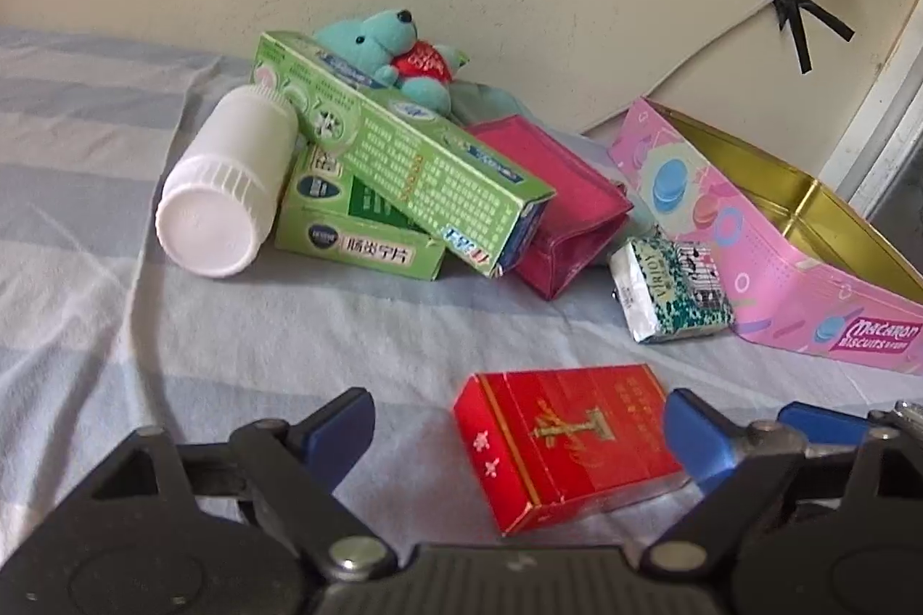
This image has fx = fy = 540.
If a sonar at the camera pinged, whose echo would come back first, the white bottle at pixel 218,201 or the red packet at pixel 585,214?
the white bottle

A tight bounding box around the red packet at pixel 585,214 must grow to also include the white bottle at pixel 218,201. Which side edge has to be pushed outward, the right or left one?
left

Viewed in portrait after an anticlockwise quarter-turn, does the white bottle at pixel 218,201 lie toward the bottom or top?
bottom

